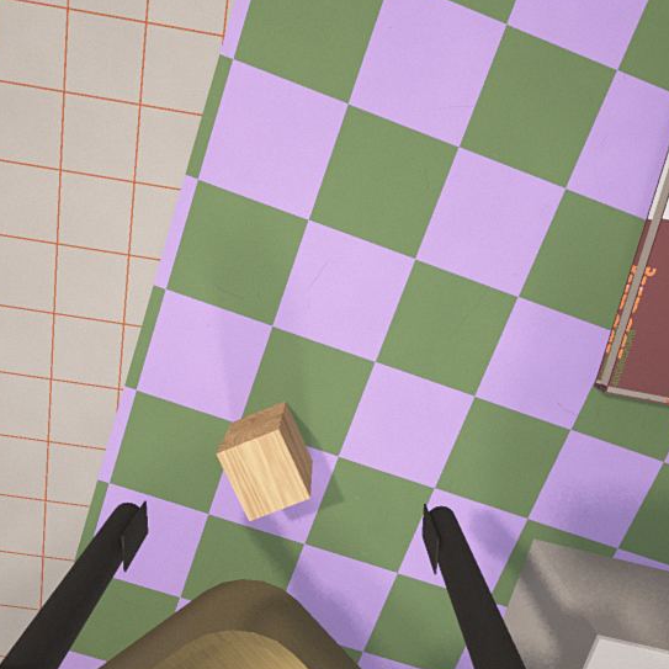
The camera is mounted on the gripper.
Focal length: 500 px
Which is nearer to us in this shot, the block @ (266,461) or the spot at pixel (617,477)?
a: the block @ (266,461) b: the spot at pixel (617,477)
=> a: the block @ (266,461)
Estimate the distance from the camera to the spot at pixel (115,170).
a: 104 mm b: 206 mm
=> b: 206 mm
Say how far the spot at pixel (430,118) is from the block @ (266,461).
a: 153 mm b: 54 mm c: 32 mm d: 91 mm
=> a: 153 mm
I want to know how far the spot at pixel (430,118) is from the camera.
a: 928 mm b: 1984 mm c: 434 mm d: 203 mm
=> d: 203 mm
